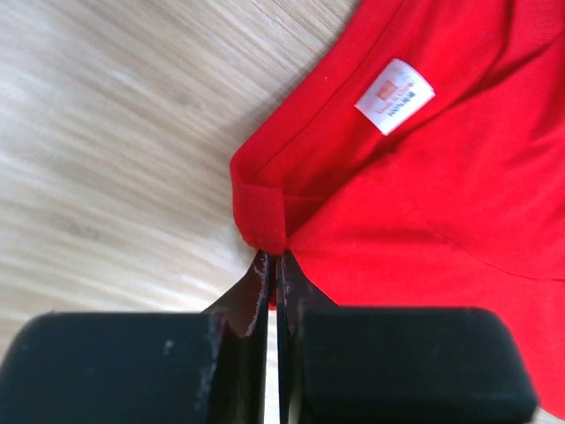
Taken left-right from the claw, the red t-shirt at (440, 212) is located 9 centimetres to the right.
To line the gripper up with the white neck label, it needs to move 5 centimetres to the right.
The along-axis distance from the fingertips to the white neck label works out to 5 centimetres.
The remaining forward travel before the fingers are even with the red t-shirt is 4 centimetres.
